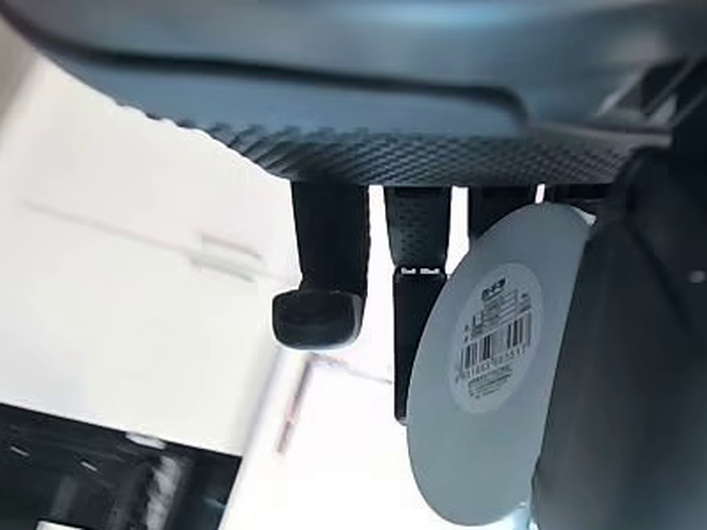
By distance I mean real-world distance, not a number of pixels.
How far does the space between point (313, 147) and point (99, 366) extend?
1247mm

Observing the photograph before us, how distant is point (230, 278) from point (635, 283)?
1.266m

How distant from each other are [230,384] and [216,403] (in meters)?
0.050

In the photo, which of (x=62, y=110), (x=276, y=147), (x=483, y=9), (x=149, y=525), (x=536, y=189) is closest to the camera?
(x=483, y=9)

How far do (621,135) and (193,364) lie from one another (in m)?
1.239

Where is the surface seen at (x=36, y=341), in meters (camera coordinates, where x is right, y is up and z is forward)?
(-0.642, -0.166, 1.219)

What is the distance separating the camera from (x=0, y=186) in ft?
4.332

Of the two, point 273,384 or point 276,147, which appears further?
point 273,384

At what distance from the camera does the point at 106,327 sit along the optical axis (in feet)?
4.048

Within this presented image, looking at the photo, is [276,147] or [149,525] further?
[149,525]

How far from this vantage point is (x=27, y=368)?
47.29 inches

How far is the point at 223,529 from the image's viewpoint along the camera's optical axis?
109.0 centimetres

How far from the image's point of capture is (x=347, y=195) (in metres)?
0.142

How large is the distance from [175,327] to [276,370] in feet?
0.782

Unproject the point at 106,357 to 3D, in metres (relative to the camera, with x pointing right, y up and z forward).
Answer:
(-0.509, -0.201, 1.214)

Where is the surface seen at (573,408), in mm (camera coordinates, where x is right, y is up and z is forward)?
(26, -17, 58)

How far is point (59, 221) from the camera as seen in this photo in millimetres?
1301

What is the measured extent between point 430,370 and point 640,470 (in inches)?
2.71

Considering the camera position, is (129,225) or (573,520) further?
(129,225)

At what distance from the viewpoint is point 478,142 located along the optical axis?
8.0cm

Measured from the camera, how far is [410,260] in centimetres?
15.6

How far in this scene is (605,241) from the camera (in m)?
0.054

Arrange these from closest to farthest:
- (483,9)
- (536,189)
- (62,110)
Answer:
1. (483,9)
2. (536,189)
3. (62,110)
